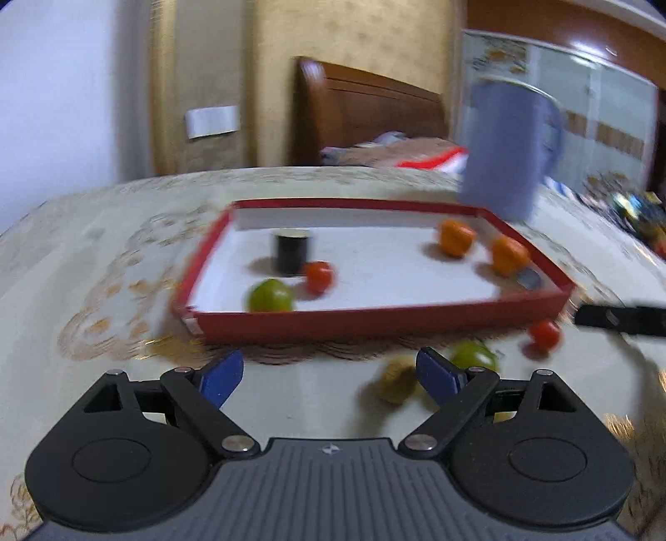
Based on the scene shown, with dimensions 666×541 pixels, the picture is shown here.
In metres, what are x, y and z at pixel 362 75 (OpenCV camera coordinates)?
(0.167, -1.020, 1.342)

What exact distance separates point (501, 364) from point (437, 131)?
245.6 centimetres

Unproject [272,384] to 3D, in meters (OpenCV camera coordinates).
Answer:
(-0.033, 0.063, 0.172)

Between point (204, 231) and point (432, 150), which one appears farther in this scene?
point (432, 150)

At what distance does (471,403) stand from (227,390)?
3.45 inches

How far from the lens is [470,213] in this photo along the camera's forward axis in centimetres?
36.8

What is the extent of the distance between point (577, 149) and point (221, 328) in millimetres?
3766

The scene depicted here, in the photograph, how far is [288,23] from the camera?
93.4 centimetres

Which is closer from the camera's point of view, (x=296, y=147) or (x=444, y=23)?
(x=296, y=147)

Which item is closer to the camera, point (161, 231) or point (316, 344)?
point (316, 344)

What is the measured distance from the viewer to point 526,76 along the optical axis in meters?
2.38

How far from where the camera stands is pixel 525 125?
0.37 metres

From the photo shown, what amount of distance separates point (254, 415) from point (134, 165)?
92.1cm

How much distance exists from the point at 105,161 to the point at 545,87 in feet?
12.49

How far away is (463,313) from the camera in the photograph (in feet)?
0.65

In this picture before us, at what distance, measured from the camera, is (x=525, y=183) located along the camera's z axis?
409 mm

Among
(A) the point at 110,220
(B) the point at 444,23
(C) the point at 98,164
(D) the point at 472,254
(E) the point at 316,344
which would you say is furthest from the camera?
(B) the point at 444,23

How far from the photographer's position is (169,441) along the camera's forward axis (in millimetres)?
55

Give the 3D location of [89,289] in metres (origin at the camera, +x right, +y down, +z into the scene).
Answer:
(-0.230, 0.013, 0.234)

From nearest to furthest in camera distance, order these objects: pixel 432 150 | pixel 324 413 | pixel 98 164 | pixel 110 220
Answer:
pixel 324 413 → pixel 110 220 → pixel 98 164 → pixel 432 150

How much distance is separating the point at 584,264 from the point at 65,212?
0.86 metres

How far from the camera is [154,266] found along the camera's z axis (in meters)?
0.27

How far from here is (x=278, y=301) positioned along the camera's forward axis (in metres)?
0.19
